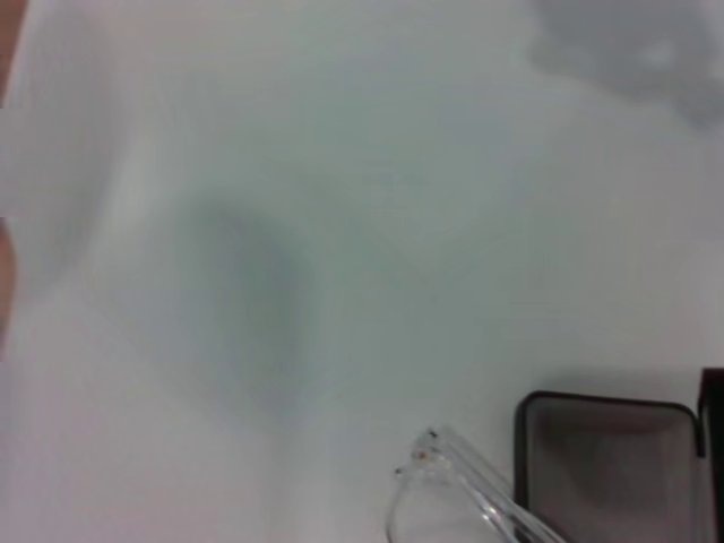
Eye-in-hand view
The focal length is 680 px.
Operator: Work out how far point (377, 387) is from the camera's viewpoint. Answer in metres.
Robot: 0.264 metres
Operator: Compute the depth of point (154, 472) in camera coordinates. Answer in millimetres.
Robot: 248 millimetres
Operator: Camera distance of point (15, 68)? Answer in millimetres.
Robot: 297 millimetres
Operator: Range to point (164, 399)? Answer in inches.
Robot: 10.1 inches
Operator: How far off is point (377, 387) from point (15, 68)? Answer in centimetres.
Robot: 20.7 centimetres
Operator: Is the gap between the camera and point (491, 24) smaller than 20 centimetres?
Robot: no
